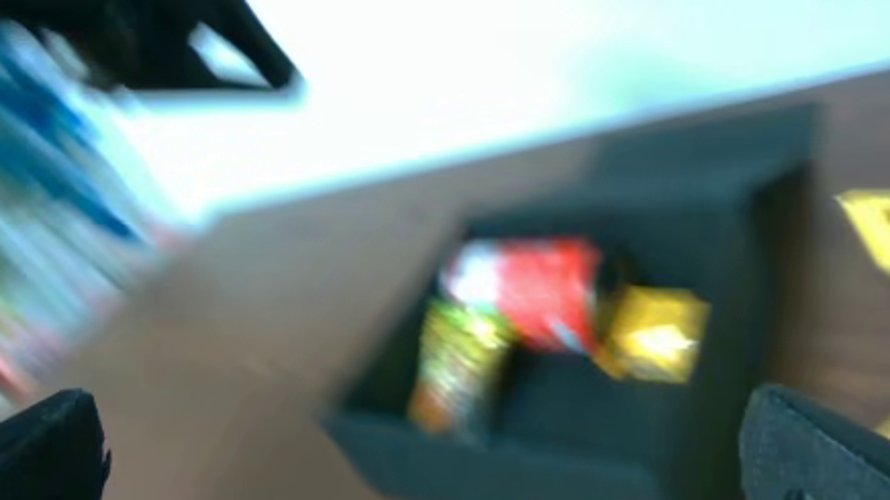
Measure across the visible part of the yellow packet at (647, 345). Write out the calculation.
Physical size ≈ 5.3 cm
Opposite edges: (640, 379), (660, 291)
Size in pixels = √((660 - 640)² + (379 - 291)²) = 90 px
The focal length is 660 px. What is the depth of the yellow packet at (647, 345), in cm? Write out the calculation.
Depth = focal length · physical size / size in pixels = 660 · 5.3 / 90 = 38.9 cm
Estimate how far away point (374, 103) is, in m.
0.860
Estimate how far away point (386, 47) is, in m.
0.800
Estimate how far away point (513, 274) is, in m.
0.418
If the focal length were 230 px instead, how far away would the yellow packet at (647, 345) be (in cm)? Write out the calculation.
Depth = focal length · physical size / size in pixels = 230 · 5.3 / 90 = 13.5 cm
